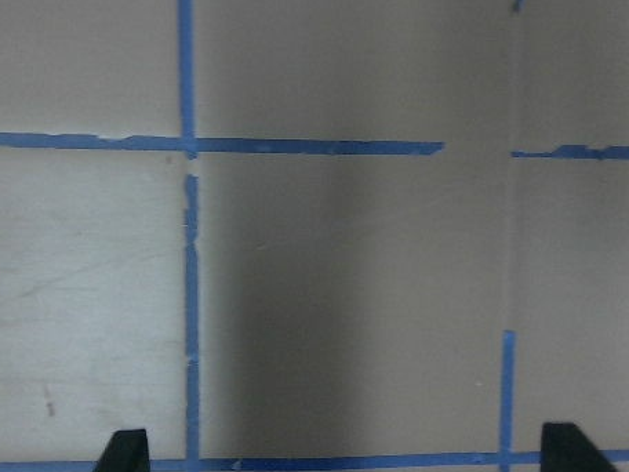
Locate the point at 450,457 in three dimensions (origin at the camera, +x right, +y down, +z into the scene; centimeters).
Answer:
(10.5, 17.2, 50.9)

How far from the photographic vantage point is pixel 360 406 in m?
0.494

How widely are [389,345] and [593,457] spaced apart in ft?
1.188

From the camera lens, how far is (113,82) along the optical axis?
1.438ft

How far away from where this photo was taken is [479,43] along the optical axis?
468 mm

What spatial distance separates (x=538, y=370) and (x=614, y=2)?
0.284 meters

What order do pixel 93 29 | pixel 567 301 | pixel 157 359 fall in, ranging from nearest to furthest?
pixel 93 29 → pixel 157 359 → pixel 567 301

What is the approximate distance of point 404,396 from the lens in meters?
0.497

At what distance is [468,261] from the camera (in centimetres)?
48.9

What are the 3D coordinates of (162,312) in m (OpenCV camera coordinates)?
(-0.111, 0.056, 0.465)

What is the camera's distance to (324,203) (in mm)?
469

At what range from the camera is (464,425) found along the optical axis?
0.507 m

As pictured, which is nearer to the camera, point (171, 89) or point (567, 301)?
point (171, 89)

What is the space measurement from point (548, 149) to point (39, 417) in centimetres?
42.5

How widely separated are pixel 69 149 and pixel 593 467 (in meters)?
0.400

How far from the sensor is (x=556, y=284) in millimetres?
501

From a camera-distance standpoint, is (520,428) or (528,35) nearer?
(528,35)

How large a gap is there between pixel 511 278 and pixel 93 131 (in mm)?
327

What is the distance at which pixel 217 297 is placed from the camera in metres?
0.468

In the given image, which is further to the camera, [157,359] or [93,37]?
[157,359]

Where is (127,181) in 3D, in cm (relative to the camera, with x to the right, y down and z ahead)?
(-13.3, -3.9, 44.9)

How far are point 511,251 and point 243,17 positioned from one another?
0.264 metres

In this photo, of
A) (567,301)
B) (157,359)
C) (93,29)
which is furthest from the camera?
(567,301)
